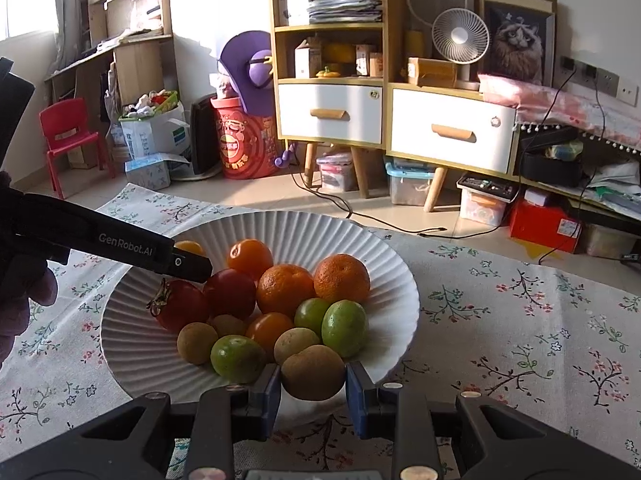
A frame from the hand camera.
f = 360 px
4 cm: is the brown kiwi-like fruit @ (x=313, y=373) wider than that? (yes/no) no
I'd like to know which is nearer the camera: the brown kiwi-like fruit @ (x=313, y=373) or the white ribbed bowl. It's the brown kiwi-like fruit.
how far is the brown kiwi-like fruit @ (x=313, y=373) from the green tomato @ (x=345, y=323) in real life
A rough figure will do. It comes to 6 cm.
